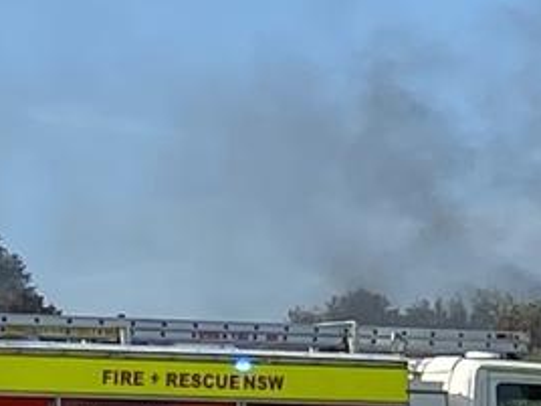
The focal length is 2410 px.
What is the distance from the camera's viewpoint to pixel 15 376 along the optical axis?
60.6 ft

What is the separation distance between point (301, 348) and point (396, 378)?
3.41 ft

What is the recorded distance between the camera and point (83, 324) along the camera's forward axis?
64.0ft

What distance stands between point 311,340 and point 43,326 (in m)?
2.60

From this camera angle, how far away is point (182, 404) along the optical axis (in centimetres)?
1902

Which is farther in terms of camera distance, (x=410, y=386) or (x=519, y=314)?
(x=519, y=314)

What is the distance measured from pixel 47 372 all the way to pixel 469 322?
37912mm

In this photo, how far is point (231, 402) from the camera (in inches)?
756

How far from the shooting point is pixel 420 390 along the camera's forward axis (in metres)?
20.2

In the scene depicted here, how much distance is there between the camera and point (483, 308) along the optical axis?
5989 cm

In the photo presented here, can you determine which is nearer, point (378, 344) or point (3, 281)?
point (378, 344)

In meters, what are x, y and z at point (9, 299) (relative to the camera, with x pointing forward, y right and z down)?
(45.42, -4.89, 1.81)

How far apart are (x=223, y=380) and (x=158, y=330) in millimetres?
1039

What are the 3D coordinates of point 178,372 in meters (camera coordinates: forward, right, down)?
(19.07, -0.72, 1.34)

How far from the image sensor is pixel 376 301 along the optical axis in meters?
53.3

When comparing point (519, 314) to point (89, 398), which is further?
point (519, 314)

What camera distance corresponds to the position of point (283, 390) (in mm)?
19423

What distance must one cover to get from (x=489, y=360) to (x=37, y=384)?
4.13 meters

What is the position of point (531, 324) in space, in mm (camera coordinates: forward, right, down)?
(60958, 6625, 3072)

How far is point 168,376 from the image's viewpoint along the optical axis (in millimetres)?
19025

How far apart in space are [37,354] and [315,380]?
94.0 inches
